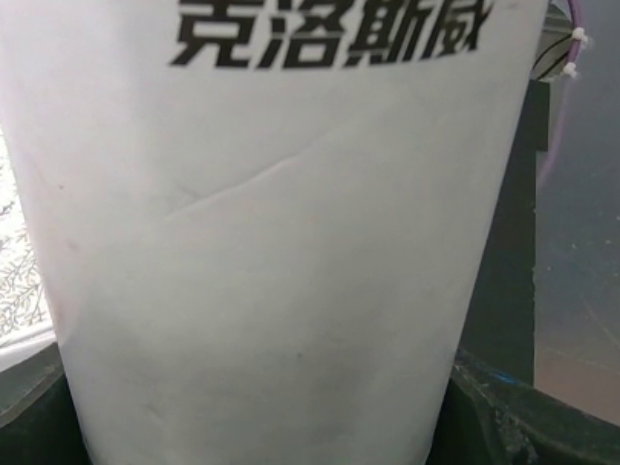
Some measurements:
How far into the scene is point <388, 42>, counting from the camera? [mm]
around 54 mm
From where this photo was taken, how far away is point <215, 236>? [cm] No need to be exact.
around 6 cm
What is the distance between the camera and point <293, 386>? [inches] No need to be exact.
around 3 in
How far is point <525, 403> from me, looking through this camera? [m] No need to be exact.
around 0.09 m
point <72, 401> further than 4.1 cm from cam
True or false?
true
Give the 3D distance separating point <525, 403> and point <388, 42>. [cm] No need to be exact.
around 6 cm
